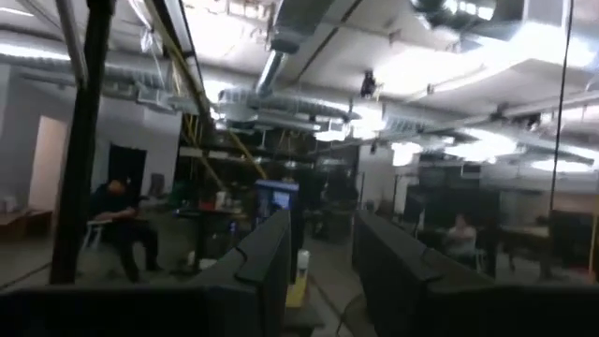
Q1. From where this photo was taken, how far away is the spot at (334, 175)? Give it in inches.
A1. Around 199.0 in

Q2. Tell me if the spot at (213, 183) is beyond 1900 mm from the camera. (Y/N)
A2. Y

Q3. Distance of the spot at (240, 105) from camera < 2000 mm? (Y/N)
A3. N

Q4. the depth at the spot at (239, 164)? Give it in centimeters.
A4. Around 478.7 cm

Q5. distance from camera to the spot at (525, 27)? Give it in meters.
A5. Around 2.099 m

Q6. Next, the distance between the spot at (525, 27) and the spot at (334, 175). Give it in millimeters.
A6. Around 3298 mm

